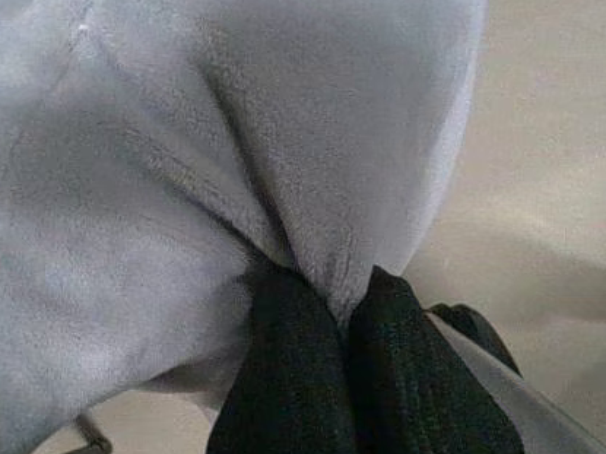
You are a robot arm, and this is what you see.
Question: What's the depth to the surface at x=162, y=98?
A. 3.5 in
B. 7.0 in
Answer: A.

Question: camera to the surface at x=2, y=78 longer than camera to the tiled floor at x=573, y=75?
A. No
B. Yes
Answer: A.

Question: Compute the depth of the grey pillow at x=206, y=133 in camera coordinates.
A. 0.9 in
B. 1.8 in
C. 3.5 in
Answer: C.

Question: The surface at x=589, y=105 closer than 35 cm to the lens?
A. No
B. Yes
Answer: A.

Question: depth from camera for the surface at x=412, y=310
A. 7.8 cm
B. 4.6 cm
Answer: A.

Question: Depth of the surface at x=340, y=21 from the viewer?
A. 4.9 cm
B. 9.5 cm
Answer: B.

